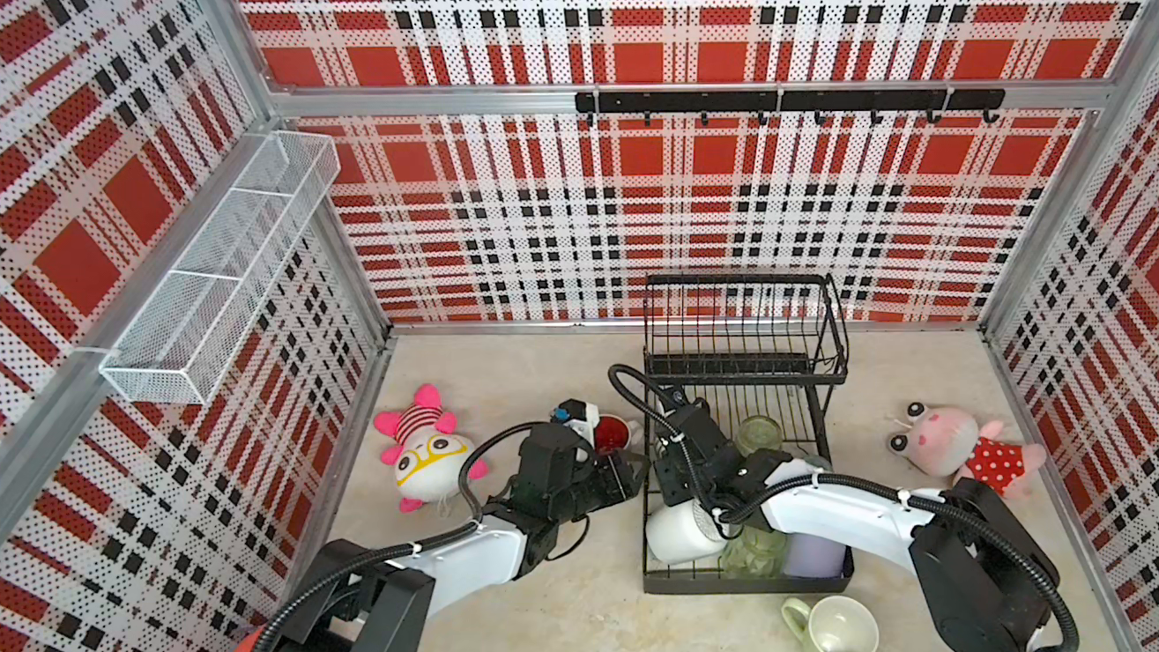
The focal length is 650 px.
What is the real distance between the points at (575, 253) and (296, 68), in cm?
48.8
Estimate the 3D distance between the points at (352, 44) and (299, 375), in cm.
49.3
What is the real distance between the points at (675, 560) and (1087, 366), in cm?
71.2
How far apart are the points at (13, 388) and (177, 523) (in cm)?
24.8
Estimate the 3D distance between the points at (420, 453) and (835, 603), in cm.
62.1
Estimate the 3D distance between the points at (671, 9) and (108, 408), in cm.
79.4
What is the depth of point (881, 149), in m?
1.004
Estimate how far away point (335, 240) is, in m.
1.086
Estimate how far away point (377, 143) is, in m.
0.984
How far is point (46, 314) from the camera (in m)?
0.600
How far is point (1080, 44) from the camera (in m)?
0.873
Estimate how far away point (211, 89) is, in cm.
82.7
